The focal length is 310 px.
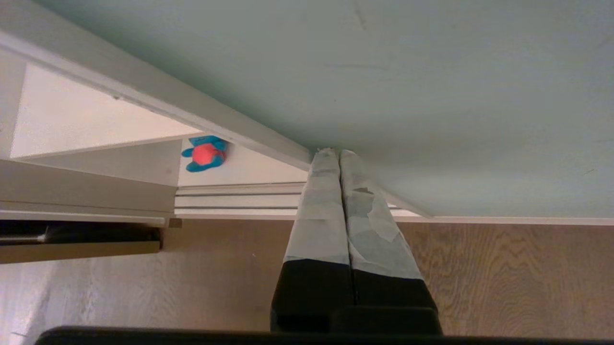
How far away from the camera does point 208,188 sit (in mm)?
1015

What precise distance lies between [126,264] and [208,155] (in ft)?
2.15

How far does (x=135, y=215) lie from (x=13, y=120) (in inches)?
15.45

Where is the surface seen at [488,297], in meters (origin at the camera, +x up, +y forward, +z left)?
(-0.290, 0.718, -0.420)

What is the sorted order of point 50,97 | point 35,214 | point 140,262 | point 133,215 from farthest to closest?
point 140,262, point 133,215, point 35,214, point 50,97

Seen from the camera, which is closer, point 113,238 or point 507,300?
point 507,300

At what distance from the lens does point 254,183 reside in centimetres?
94.1

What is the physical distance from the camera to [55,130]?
57.9 centimetres

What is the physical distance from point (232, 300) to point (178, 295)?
23.3cm

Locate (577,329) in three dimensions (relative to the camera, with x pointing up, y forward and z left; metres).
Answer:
(-0.327, 0.645, -0.565)

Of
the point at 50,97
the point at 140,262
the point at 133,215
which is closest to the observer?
the point at 50,97

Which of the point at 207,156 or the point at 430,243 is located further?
the point at 207,156

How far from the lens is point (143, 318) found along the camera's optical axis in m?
1.14

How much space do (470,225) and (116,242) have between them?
1.07 m

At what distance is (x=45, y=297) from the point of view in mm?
1412

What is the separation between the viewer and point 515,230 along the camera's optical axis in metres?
0.72

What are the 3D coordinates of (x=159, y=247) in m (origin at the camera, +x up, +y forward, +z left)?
(-0.276, 1.159, 0.562)

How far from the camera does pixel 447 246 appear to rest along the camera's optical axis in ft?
2.53

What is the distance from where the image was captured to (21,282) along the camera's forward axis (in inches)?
59.60

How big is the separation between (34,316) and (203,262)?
104.7cm

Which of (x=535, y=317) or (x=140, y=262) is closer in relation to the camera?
(x=535, y=317)

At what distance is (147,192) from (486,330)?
101.1 centimetres

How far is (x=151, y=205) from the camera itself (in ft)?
3.27
